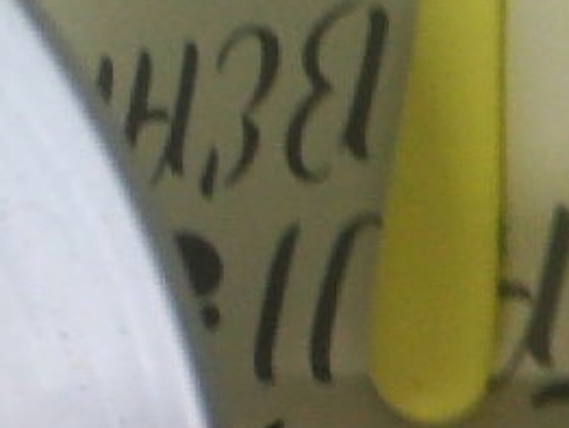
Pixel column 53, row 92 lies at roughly 0.105 metres from the camera.
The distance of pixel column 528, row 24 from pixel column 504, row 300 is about 0.046 metres.
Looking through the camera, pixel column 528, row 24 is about 0.185 metres away.
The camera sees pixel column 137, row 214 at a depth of 0.104 metres.
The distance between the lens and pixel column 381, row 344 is 0.189 metres.
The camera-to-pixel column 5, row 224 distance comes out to 0.133 metres.
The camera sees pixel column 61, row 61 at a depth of 0.105 metres.
